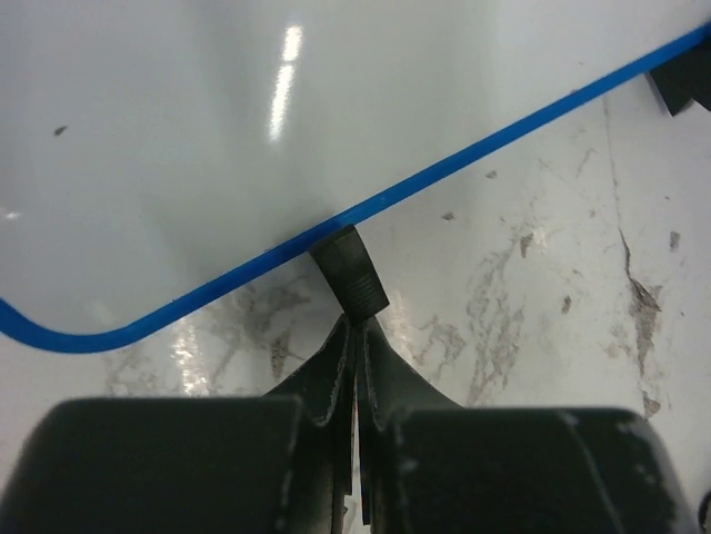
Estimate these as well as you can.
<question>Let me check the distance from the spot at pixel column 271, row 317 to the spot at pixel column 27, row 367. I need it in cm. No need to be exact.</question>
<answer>It's about 8 cm.</answer>
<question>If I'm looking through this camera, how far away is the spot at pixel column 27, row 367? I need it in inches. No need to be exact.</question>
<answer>Estimated at 5 in.</answer>
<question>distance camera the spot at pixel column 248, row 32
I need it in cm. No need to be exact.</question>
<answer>Its depth is about 14 cm.</answer>
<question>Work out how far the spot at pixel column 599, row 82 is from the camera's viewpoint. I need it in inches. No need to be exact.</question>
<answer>Depth: 7 in.</answer>
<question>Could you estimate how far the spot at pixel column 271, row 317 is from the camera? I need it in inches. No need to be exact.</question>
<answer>About 6 in from the camera.</answer>
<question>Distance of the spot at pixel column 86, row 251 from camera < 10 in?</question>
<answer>Yes.</answer>
